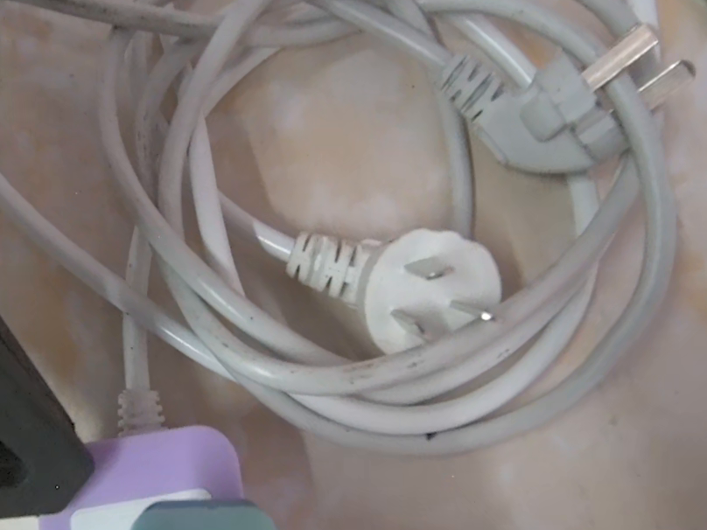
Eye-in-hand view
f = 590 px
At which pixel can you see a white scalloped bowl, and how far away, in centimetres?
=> I can't find the white scalloped bowl in this picture.
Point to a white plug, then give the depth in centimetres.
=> x=426, y=288, 15.8 cm
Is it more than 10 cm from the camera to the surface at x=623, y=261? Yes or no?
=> Yes.
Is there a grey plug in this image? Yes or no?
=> Yes.
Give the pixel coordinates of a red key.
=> I can't tell, because I don't see any red key.
